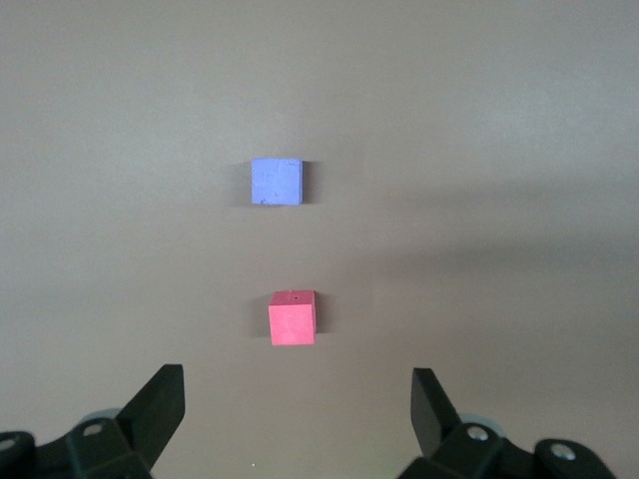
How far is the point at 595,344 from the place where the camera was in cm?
59.1

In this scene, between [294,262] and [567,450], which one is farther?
[294,262]

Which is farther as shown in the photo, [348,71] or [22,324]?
[22,324]

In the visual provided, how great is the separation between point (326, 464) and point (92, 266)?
1.619 feet

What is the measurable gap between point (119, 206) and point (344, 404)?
18.24 inches

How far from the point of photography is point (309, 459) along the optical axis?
642mm

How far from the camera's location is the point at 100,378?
2.043 ft

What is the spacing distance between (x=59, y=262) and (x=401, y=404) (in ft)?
1.894

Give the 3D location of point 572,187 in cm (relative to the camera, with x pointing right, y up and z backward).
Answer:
(35.6, 8.1, -54.7)

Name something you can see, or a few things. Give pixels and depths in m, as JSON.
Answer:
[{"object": "pinkish-red cube", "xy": [293, 318], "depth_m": 0.534}, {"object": "purple-blue cube", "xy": [275, 182], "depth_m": 0.497}]

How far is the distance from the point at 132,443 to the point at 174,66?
0.534m

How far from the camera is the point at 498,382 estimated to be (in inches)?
23.87

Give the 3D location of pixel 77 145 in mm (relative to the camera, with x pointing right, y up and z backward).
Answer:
(-353, 142, -552)

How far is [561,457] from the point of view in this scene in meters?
0.093

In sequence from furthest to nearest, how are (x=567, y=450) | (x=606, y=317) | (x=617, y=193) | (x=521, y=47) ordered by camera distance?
(x=606, y=317), (x=617, y=193), (x=521, y=47), (x=567, y=450)

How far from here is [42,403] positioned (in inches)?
24.95

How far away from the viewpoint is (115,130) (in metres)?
0.546

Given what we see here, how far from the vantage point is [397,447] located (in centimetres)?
63.3
